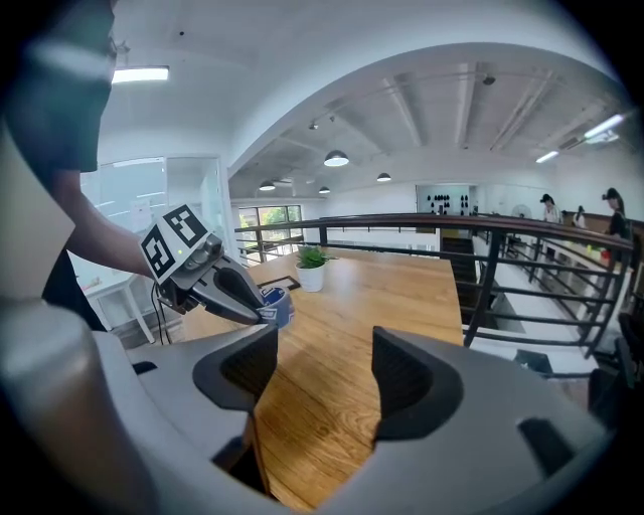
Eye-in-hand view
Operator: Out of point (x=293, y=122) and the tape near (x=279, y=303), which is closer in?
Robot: the tape near (x=279, y=303)
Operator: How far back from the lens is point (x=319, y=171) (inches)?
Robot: approximately 222.2 in
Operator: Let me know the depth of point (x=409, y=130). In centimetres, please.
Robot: approximately 324.1 cm
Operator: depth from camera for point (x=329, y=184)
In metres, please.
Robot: approximately 6.193 m
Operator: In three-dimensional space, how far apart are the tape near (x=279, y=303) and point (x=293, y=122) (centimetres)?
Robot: approximately 192.9 cm
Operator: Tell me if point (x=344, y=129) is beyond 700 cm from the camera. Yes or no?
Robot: no
